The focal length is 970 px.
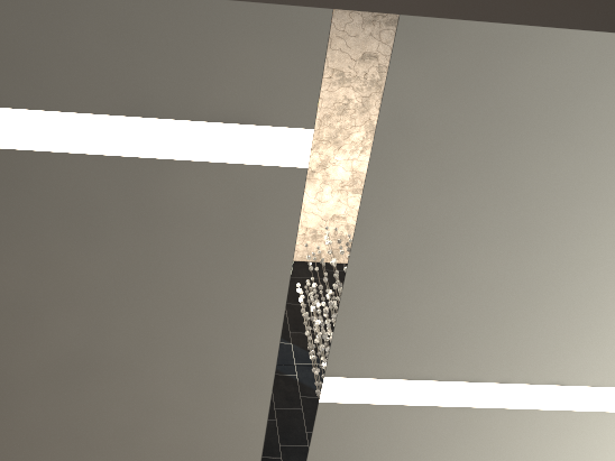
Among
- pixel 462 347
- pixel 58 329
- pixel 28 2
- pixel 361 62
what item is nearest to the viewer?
pixel 28 2

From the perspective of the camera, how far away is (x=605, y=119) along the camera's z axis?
5.13 m

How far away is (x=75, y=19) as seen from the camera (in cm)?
456

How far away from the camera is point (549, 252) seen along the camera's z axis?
5.50 meters

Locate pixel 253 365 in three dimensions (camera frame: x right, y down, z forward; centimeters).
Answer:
(-31, 76, 566)

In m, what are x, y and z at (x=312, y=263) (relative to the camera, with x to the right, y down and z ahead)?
(0.03, 0.17, 5.35)

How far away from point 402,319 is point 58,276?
6.29ft

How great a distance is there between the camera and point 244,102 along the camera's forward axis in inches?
191

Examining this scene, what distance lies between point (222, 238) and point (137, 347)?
0.84 meters

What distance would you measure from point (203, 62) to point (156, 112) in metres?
0.32

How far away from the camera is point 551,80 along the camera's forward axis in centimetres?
499

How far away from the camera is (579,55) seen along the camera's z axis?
4.94 metres

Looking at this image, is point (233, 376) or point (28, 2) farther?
point (233, 376)

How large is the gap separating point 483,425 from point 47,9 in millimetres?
3479

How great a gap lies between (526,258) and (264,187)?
1510 mm

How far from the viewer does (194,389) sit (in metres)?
5.70

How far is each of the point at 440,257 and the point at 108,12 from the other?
209cm

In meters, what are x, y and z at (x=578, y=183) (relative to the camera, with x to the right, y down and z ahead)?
(1.38, -0.21, 5.30)

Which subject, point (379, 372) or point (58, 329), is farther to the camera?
point (379, 372)

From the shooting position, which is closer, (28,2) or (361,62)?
(28,2)

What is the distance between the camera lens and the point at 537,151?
518 centimetres

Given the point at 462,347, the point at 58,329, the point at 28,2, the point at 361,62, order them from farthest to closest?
the point at 462,347 → the point at 58,329 → the point at 361,62 → the point at 28,2

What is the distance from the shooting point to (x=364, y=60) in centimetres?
482
